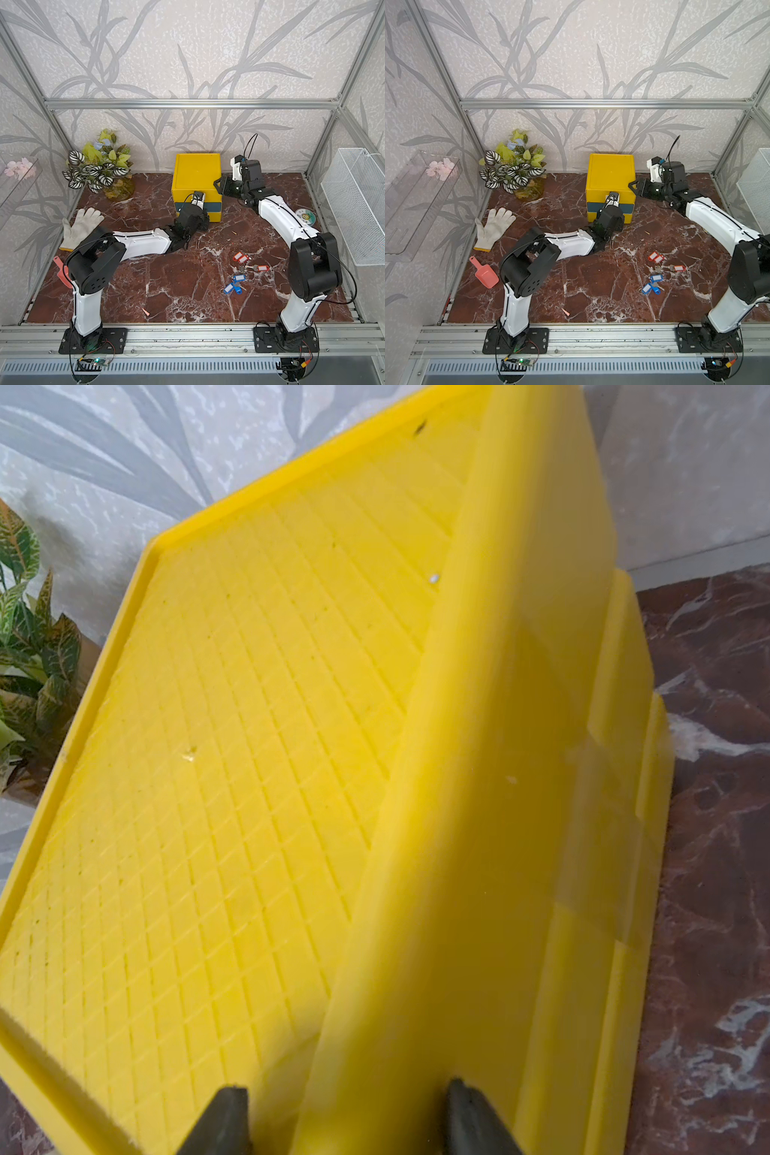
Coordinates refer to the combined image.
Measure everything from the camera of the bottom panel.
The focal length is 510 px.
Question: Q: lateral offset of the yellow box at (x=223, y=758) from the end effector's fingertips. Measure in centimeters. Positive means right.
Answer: -3.7

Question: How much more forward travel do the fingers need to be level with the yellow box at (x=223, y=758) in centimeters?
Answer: 8.2

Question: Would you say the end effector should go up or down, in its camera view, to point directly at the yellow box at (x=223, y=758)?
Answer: up

